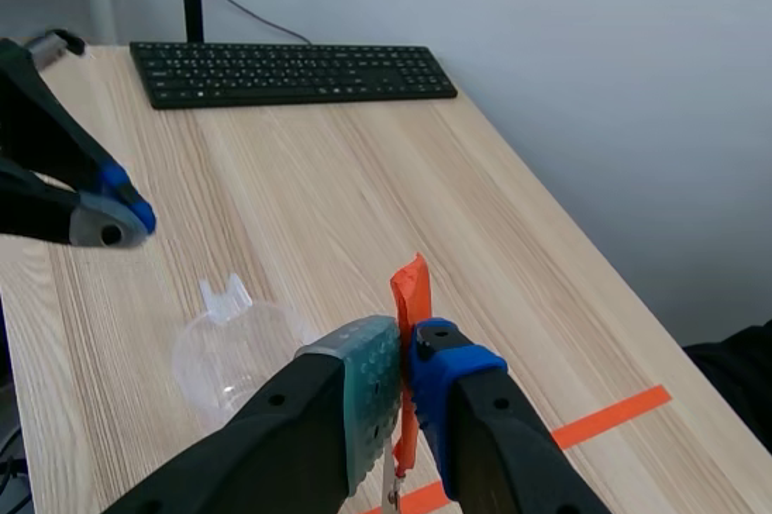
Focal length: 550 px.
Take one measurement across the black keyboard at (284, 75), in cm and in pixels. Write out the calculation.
True size ~ 40.5 cm
Edges: (141, 75), (445, 75)
Apparent size = 445 - 141 = 304 px
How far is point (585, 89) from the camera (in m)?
0.854
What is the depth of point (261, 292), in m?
0.504
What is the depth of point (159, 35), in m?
0.933
